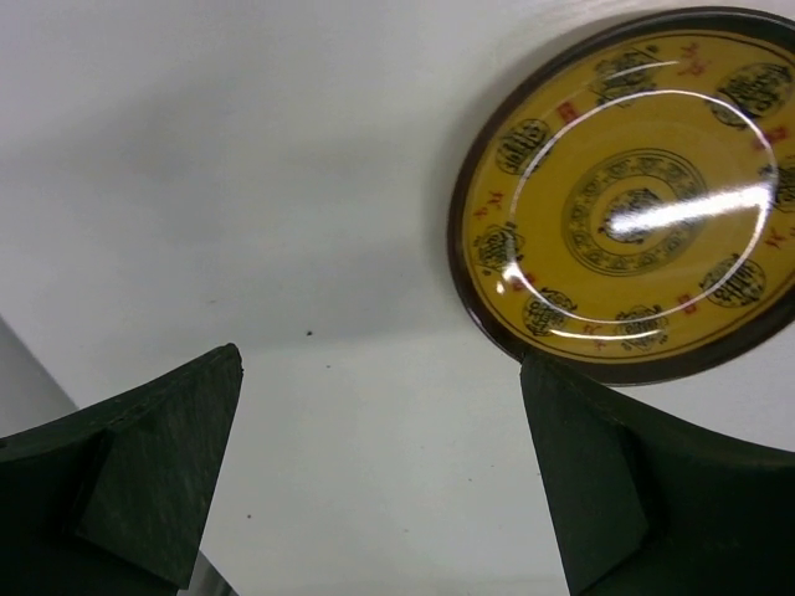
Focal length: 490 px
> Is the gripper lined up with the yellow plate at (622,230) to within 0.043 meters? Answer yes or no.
No.
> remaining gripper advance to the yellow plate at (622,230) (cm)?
6.6 centimeters.
